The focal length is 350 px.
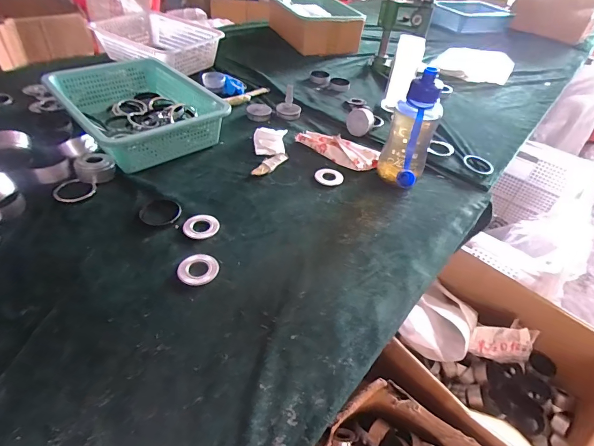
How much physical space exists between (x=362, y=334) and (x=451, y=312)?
54.4 centimetres

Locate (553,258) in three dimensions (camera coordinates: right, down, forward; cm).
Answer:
(71.2, 9.8, 97.2)

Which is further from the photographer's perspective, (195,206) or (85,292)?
(195,206)

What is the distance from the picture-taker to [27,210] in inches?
23.24

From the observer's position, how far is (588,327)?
0.860 meters

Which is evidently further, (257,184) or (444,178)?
(444,178)

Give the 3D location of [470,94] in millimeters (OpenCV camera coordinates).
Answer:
(536, -397, 1082)

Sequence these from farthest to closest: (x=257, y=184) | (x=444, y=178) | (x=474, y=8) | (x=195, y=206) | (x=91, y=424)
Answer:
(x=474, y=8) > (x=444, y=178) > (x=257, y=184) > (x=195, y=206) > (x=91, y=424)

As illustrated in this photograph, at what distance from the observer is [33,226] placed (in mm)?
579

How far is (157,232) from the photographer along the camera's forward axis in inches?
22.81

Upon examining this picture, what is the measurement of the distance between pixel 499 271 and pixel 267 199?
746 mm

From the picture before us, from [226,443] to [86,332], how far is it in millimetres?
224

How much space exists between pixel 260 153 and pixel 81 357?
516 millimetres

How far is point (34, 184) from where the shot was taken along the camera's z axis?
58.4cm

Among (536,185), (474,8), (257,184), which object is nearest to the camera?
(257,184)

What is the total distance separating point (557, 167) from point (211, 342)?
1.532 m

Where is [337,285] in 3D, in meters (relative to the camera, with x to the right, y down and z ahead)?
(0.061, 0.095, 0.530)

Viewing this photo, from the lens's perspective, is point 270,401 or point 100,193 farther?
point 100,193

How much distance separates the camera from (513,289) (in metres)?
0.982

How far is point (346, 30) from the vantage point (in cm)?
121.9

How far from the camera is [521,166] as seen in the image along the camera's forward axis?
58.74 inches

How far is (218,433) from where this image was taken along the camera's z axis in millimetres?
374

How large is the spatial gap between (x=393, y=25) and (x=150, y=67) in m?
0.757
